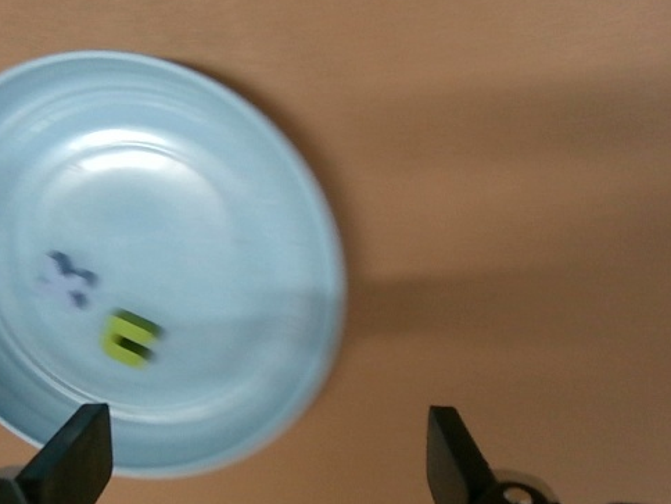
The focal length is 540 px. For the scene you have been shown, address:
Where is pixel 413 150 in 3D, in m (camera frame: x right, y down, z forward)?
(0.034, -0.045, 0.239)

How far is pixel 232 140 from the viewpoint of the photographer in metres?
0.231

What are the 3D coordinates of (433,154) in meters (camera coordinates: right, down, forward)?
(0.043, -0.043, 0.239)

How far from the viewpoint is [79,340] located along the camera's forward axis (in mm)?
266

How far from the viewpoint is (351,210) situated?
0.811 ft

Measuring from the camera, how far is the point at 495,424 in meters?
0.276

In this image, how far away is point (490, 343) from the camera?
26.4 cm

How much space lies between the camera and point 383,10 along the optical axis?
0.731 feet

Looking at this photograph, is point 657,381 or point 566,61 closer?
point 566,61

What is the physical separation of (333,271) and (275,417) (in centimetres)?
7.7

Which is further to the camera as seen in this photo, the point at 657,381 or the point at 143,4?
the point at 657,381

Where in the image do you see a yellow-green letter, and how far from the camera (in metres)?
(132, 338), 0.259 metres

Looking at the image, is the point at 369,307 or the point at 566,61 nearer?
the point at 566,61

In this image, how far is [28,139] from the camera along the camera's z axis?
23.4cm

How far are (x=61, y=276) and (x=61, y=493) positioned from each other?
0.503ft

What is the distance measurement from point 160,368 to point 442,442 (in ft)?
0.576

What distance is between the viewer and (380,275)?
0.838 feet

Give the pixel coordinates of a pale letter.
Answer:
(65,278)

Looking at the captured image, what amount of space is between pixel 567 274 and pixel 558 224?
0.080ft
